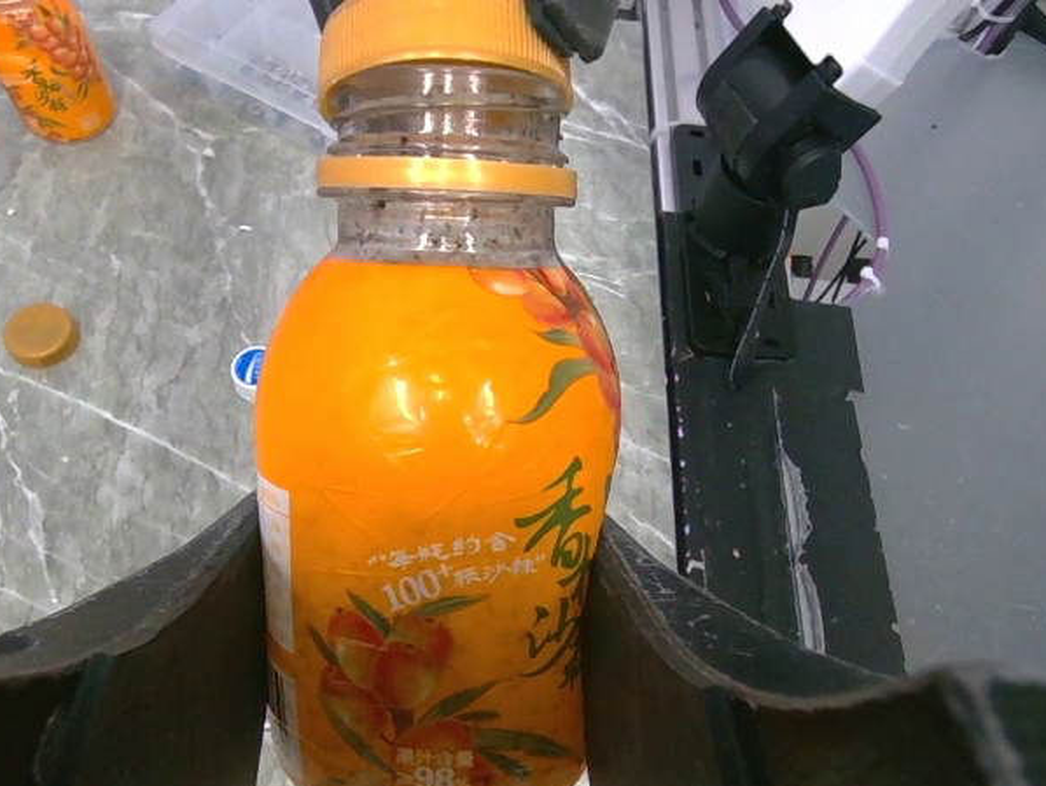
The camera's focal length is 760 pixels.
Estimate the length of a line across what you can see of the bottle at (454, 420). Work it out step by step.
Physical span ≈ 5.4 cm
Edge pixels: (256, 420), (618, 420)
Span in pixels = 618 - 256 = 362 px
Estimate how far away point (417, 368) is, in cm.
9.9
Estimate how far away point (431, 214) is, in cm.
10.3
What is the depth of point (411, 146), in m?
0.102
